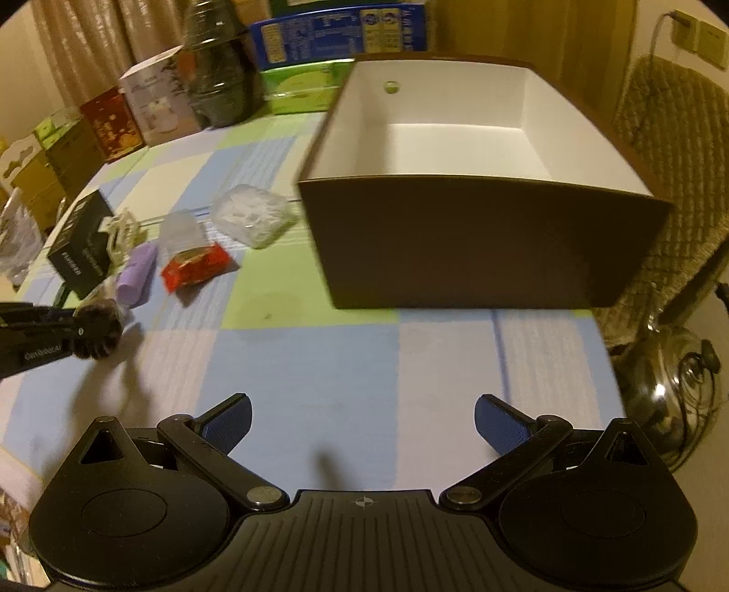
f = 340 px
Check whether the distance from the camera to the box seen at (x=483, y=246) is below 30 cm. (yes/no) yes
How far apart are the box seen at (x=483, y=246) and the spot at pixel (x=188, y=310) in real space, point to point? The box seen at (x=483, y=246) and the spot at pixel (x=188, y=310) sit about 25.3 cm from each other.
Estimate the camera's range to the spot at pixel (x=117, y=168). The scene depth at the spot at pixel (x=117, y=168) is 52.5 cm.
